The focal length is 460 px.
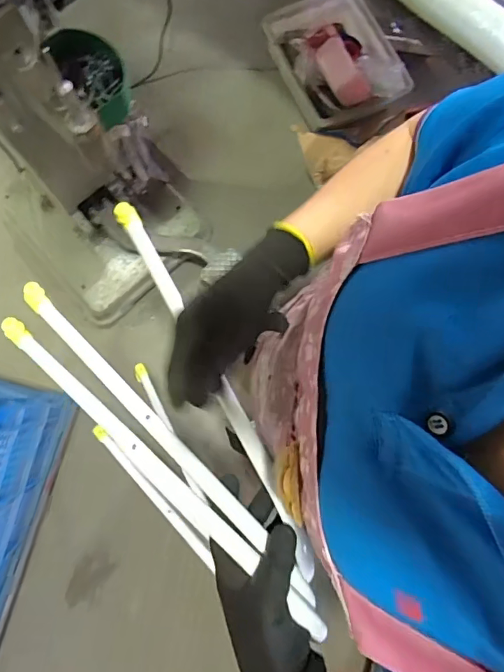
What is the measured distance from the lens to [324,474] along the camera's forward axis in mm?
261

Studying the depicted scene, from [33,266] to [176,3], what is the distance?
1.225 meters

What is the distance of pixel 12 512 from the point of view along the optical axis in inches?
43.97

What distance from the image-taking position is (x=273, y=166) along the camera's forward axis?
158.8 centimetres

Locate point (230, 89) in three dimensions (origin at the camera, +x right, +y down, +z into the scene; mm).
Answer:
(-86, -965, 1665)

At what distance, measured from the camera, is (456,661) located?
0.214 metres

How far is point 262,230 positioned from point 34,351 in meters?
1.216

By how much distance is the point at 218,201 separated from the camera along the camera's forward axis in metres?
1.582

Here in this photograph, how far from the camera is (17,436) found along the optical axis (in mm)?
1038

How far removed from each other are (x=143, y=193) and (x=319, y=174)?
1.990 feet

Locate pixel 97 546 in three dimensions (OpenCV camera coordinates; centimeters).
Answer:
(-45.3, 59.6, 138.7)

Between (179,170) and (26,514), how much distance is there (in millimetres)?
1132

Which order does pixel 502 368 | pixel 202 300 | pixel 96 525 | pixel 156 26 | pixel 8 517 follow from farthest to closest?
1. pixel 156 26
2. pixel 96 525
3. pixel 8 517
4. pixel 202 300
5. pixel 502 368

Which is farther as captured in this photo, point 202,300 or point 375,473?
point 202,300

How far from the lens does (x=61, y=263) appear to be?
1.351m

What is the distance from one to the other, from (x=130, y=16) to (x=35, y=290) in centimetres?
182.9

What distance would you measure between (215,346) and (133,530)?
1269 mm

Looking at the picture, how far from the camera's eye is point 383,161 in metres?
0.380

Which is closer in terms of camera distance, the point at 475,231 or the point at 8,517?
the point at 475,231

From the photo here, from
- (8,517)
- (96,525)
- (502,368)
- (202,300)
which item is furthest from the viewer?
(96,525)

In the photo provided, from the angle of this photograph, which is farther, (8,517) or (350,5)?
(350,5)

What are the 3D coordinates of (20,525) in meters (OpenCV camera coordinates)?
(-0.583, 0.464, 1.178)

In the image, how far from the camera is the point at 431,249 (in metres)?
0.231
